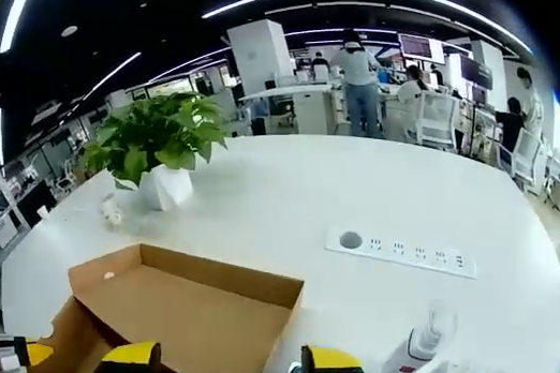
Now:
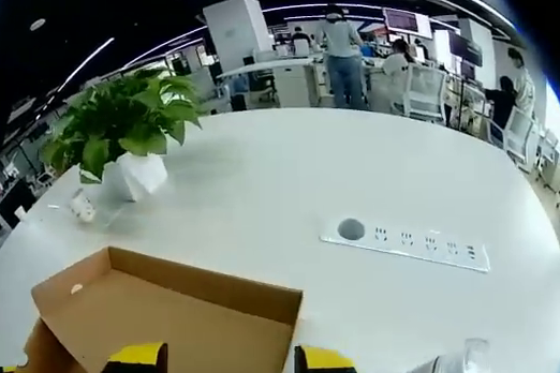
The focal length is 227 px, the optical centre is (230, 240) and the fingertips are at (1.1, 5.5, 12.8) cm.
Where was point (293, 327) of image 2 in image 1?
[292, 309]
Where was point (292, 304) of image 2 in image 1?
[293, 291]
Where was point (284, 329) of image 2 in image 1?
[284, 311]
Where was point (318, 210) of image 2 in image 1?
[323, 223]
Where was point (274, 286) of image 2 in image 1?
[277, 276]
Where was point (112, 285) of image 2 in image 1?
[140, 277]
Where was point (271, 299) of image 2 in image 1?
[275, 287]
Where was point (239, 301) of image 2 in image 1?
[246, 288]
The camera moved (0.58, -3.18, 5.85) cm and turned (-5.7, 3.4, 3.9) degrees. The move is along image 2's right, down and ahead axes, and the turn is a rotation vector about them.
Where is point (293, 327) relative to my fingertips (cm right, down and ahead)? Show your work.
Match in image 1: (292, 309)
Lens distortion: small
Corrected for the turn = (292, 309) rotated by (5.7, -3.4, -3.9) degrees = (280, 280)
Shift in y = 280 - 327 = -47 px
Pixels from centre = 280 - 240 = 40 px
Depth = (focal length * move down - pixels from centre * move ahead) / shift = (227 * (-3.18) - 40 * 5.85) / (-47) = (-721.86 - 234) / (-47) = -955.86 / (-47) = 20.3 cm
Right of the camera ~ 6.1 cm
Down from the camera ~ 8.5 cm
Offset = (right, down, depth) - fingertips = (6.1, 8.5, 20.3) - (1.1, 5.5, 12.8) = (5.0, 3.0, 7.5) cm
Is that point where the fingertips would close? no
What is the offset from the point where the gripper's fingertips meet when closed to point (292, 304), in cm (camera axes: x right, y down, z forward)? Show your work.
Match in image 1: (293, 291)
Lens distortion: small
Corrected for the turn = (293, 291) rotated by (5.7, -3.4, -3.9) degrees = (280, 263)
Shift in y = 263 - 304 = -41 px
Pixels from centre = 263 - 240 = 23 px
Depth = (focal length * move down - pixels from centre * move ahead) / shift = (227 * (-3.18) - 23 * 5.85) / (-41) = (-721.86 - 134.55) / (-41) = -856.41 / (-41) = 20.9 cm
Right of the camera ~ 6.0 cm
Down from the camera ~ 6.3 cm
Offset = (right, down, depth) - fingertips = (6.0, 6.3, 20.9) - (1.1, 5.5, 12.8) = (4.9, 0.8, 8.1) cm
Is that point where the fingertips would close? no
